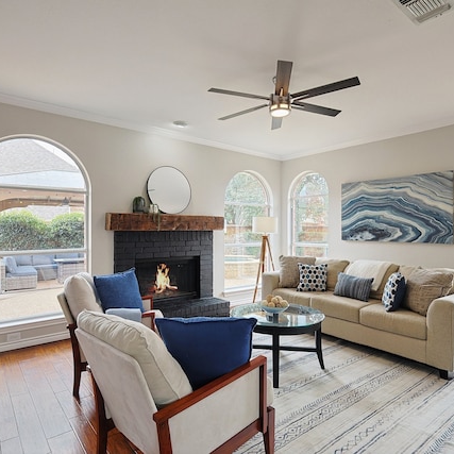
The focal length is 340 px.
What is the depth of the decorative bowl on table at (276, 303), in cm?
320.5
